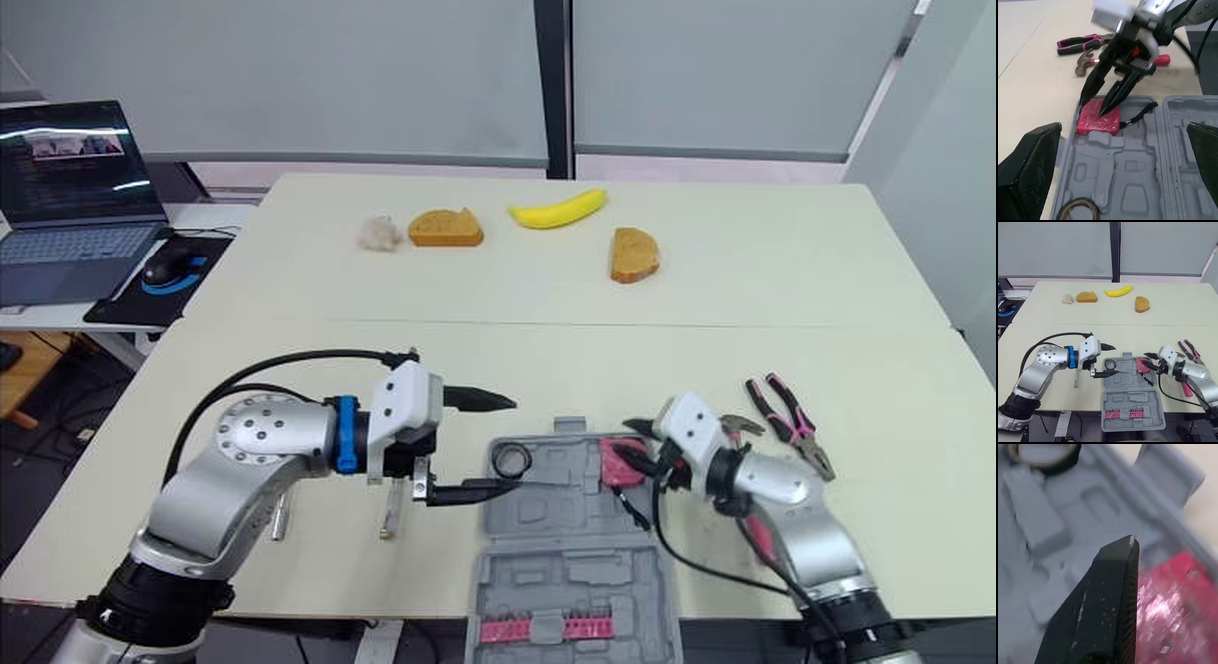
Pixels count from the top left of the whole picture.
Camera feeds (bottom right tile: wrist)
Now find how far the spot at pixel (1166, 569) is from the tape measure at (1177, 643). Answer in inches. Reply in plain English. Answer: As the crow flies, the tape measure at (1177, 643) to the spot at pixel (1166, 569) is 1.2 in.
Now find how far the spot at pixel (1053, 550) is from the spot at pixel (1208, 624). Answer in inches. Reply in plain English. Answer: As the crow flies, the spot at pixel (1208, 624) to the spot at pixel (1053, 550) is 3.0 in.
Now find how far the spot at pixel (1145, 514) is from the spot at pixel (1117, 635). Answer in inches. Reply in plain English. Answer: As the crow flies, the spot at pixel (1117, 635) to the spot at pixel (1145, 514) is 4.1 in.
Now find how far the spot at pixel (1055, 468) is from the spot at pixel (1009, 630). Answer in inches. Reply in plain English. Answer: As the crow flies, the spot at pixel (1009, 630) to the spot at pixel (1055, 468) is 3.5 in.
how about the tape measure at (1177, 643), is it farther than 7.2 in from the camera
True or false? Answer: False.
What's the camera's distance to the spot at pixel (1208, 624), in inches? Reply in plain English. Answer: The spot at pixel (1208, 624) sits 4.7 in from the camera.
Looking from the camera, how much further away is the spot at pixel (1166, 569) than the spot at pixel (1117, 635), in inches? Reply in plain English. Answer: The additional distance from the camera to the spot at pixel (1166, 569), beyond the spot at pixel (1117, 635), is 2.8 in.
What depth does the camera see the spot at pixel (1053, 550) at, in inches? Reply in plain English. Answer: Measured from the camera, the spot at pixel (1053, 550) is 6.1 in away.
